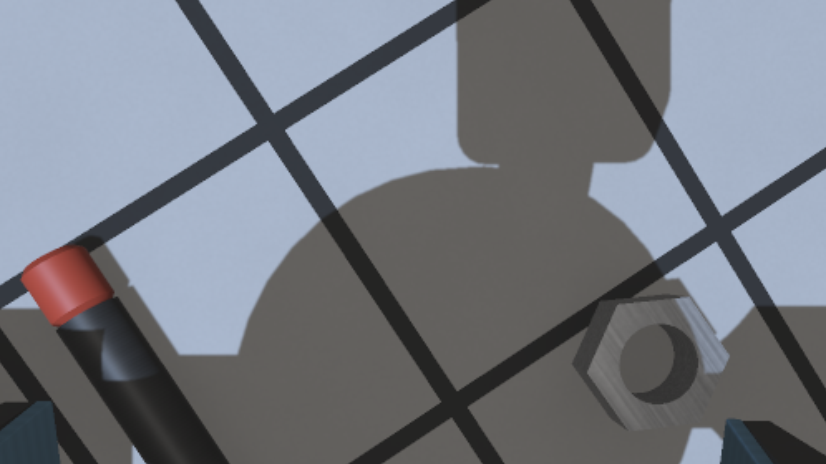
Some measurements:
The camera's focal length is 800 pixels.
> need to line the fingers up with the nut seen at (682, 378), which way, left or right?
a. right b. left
a
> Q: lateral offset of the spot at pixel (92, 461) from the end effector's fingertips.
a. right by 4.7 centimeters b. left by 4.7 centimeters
b
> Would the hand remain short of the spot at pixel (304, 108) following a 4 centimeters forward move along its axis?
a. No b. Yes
a
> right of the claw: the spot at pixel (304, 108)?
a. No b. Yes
a
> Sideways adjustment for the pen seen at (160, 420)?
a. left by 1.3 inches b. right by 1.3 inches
a
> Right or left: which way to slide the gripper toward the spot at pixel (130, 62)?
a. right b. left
b
